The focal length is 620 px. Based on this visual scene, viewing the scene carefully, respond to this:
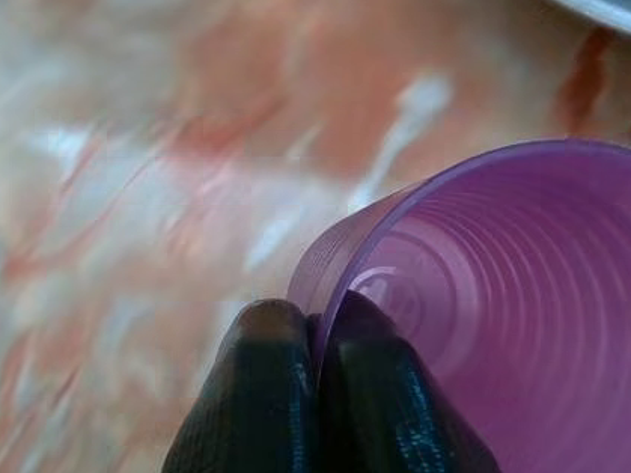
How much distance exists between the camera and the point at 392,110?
209mm

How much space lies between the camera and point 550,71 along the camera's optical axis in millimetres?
202

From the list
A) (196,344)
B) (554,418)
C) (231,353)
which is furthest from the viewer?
(196,344)

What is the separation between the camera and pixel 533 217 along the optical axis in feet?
0.443

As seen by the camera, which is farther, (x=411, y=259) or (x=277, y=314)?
(x=411, y=259)

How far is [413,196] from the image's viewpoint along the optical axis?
112 millimetres

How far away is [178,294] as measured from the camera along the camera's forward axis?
0.671ft

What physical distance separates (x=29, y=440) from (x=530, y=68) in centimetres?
20.9

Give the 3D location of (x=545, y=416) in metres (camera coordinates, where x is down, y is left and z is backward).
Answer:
(0.041, -0.051, -0.140)

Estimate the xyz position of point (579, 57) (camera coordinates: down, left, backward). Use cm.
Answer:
(-5.6, -8.2, -20.3)

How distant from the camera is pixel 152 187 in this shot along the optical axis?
0.220 metres

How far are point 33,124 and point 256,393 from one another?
0.215 metres

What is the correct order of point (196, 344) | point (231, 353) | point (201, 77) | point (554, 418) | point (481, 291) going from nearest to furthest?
point (231, 353) → point (554, 418) → point (481, 291) → point (196, 344) → point (201, 77)

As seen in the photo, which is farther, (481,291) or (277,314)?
(481,291)

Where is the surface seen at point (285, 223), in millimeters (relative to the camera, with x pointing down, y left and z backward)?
(-4, 11, -205)

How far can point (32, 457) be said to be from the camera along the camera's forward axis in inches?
7.78

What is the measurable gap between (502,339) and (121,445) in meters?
0.124

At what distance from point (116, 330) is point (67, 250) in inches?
1.52

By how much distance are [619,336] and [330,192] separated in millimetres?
103

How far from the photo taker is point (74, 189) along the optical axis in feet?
0.743

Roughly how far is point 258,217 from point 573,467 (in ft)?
0.397

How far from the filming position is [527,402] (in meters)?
0.145
